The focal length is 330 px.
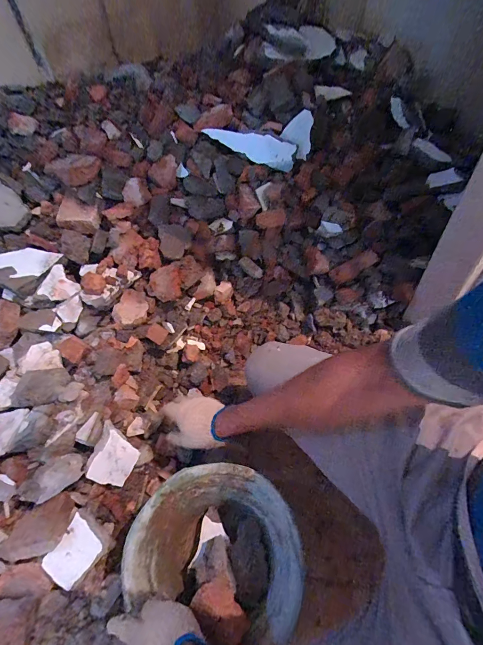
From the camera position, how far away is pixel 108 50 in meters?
1.850

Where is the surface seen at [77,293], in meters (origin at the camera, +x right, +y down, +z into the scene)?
(-0.360, -0.063, 0.731)

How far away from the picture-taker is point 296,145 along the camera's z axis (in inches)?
34.16

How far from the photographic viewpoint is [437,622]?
1.145 feet

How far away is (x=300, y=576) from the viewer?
0.499 meters

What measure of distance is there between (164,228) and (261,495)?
607 mm

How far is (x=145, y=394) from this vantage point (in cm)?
76.2

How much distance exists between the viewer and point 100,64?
1971mm

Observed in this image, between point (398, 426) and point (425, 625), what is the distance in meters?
0.212

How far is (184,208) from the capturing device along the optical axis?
838mm

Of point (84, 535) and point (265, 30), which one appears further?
point (265, 30)

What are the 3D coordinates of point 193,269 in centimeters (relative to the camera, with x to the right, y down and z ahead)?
(-11.7, -12.9, 81.7)

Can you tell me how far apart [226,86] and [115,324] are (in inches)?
25.40

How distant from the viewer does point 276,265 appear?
886 millimetres

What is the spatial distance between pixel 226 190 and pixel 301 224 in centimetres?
21.3

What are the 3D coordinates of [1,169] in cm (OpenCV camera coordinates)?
(-56.0, -35.5, 77.8)

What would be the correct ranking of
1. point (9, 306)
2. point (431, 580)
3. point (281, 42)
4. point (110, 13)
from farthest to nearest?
point (110, 13)
point (281, 42)
point (9, 306)
point (431, 580)

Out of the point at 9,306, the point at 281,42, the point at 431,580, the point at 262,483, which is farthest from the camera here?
the point at 281,42

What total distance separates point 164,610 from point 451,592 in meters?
0.334

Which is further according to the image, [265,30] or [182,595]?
[265,30]

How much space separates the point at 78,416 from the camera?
675mm

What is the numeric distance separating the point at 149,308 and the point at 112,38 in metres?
1.826
